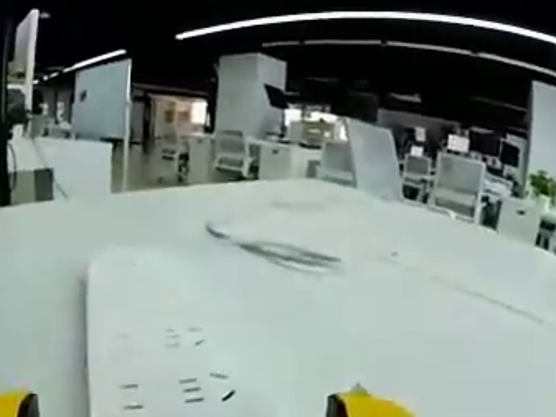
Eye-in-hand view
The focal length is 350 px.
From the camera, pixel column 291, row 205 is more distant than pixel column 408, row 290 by 353 mm.
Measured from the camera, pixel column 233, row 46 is 5431 mm away.
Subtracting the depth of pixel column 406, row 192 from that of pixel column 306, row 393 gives -4835 mm.
